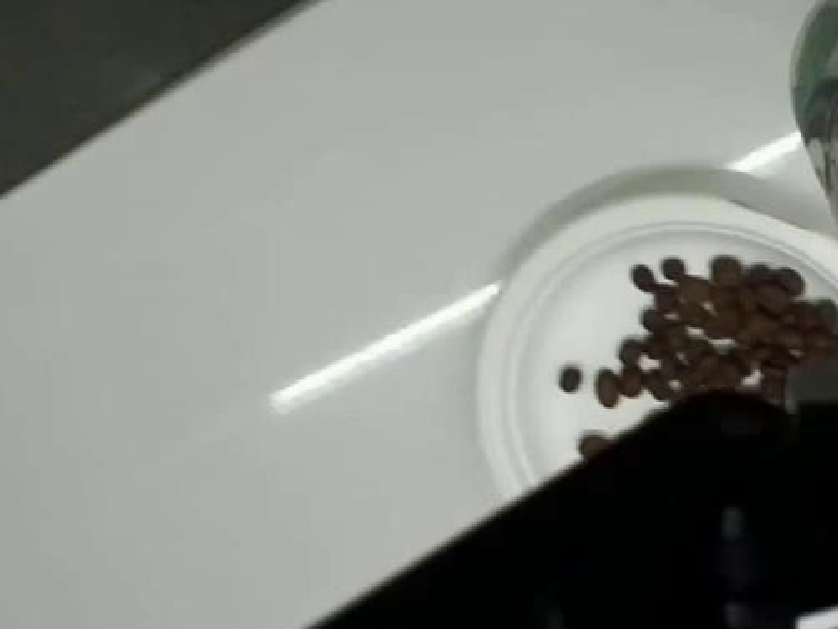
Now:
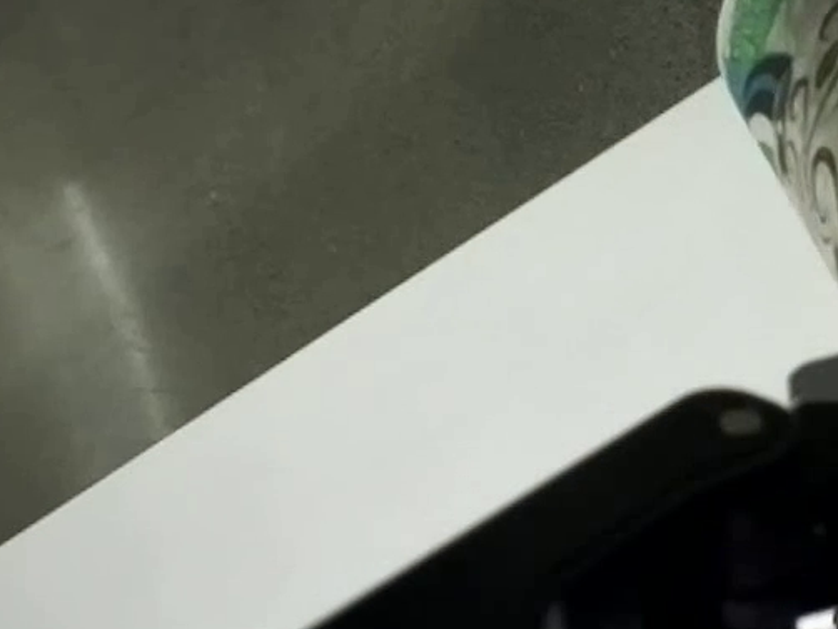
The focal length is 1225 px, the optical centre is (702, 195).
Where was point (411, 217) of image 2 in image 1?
out of view
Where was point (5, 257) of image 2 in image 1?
out of view
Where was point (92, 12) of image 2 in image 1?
out of view
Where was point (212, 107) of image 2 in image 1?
out of view
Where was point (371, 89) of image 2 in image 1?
out of view
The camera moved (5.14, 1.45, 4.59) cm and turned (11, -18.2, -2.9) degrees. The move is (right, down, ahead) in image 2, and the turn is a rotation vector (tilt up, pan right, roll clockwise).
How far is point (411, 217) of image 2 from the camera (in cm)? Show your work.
In image 1: out of view, so can't triangulate
Depth by eye: about 160.1 cm
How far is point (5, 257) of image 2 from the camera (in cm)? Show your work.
In image 1: out of view, so can't triangulate
Depth by eye: about 211.4 cm
